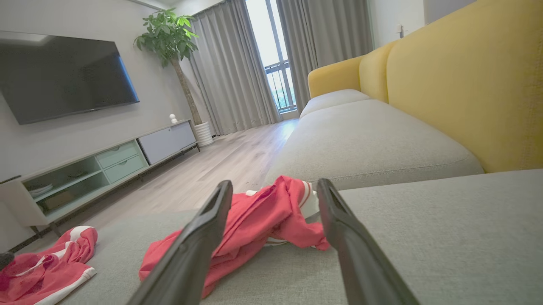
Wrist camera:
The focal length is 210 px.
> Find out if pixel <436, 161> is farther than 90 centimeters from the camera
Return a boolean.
false
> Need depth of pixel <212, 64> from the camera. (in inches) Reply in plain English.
Along the camera's viewing axis, pixel <212, 64> is 144.4 inches out.
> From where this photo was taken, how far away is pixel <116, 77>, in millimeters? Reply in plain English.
From the lens, pixel <116, 77> is about 2343 millimeters away.
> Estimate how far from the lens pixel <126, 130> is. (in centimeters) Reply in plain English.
The distance from the camera to pixel <126, 130> is 245.9 centimeters.
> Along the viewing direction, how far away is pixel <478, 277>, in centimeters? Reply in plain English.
Pixel <478, 277> appears at a camera distance of 17.8 centimeters.
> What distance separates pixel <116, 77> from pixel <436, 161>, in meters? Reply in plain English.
A string stretched from pixel <116, 77> to pixel <436, 161> would measure 3.041 meters.
